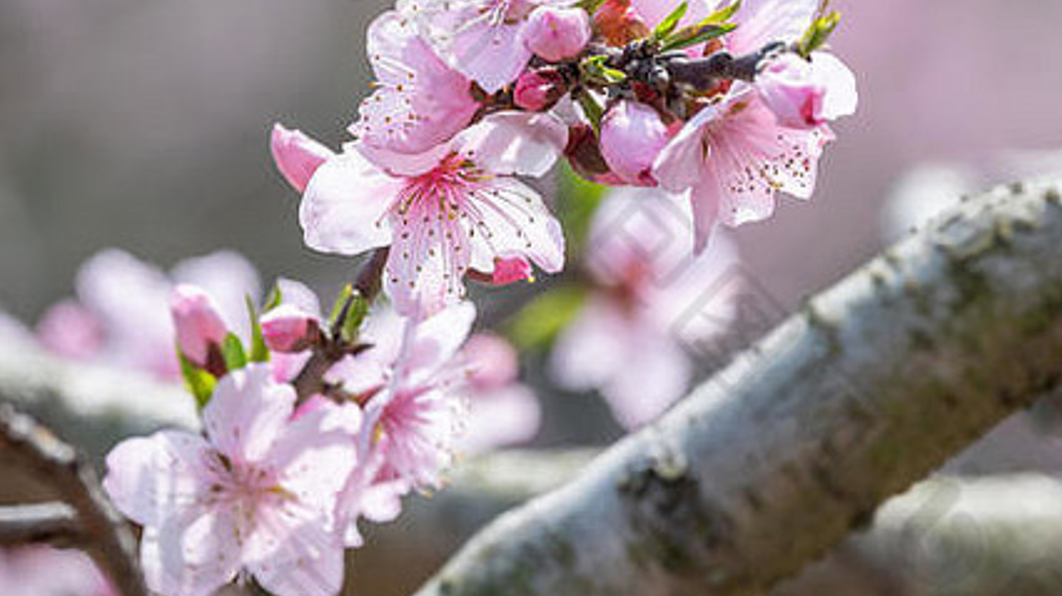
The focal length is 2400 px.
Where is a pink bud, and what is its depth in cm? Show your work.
Location: (806, 88)
Edges: (756, 86), (853, 93)
Apparent size = sqrt((853 - 756)^2 + (93 - 86)^2) = 97 px
Physical size ≈ 1.2 cm
Depth = focal length * physical size / apparent size = 2400 * 1.2 / 97 = 29.7 cm
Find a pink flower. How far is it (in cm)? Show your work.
Location: (442, 208)
Edges: (305, 235), (552, 165)
Apparent size = sqrt((552 - 305)^2 + (235 - 165)^2) = 257 px
Physical size ≈ 3.5 cm
Depth = focal length * physical size / apparent size = 2400 * 3.5 / 257 = 32.7 cm
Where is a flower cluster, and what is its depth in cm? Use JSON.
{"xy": [467, 208], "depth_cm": 33.4}
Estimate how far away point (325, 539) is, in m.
0.336
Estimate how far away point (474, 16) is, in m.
0.314
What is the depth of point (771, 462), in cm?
35.5
